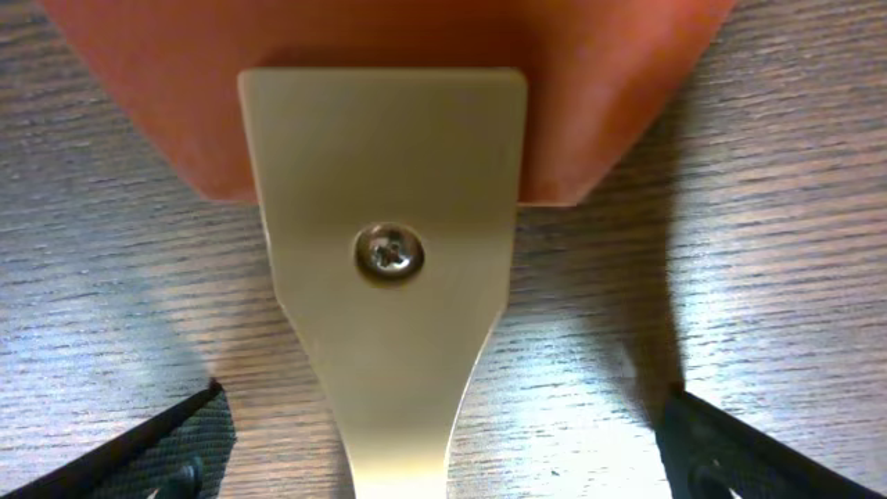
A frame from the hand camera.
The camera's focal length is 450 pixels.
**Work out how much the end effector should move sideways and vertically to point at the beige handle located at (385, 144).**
left 6mm, then up 59mm

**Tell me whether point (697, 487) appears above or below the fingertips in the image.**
below

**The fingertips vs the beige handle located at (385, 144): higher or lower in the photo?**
lower

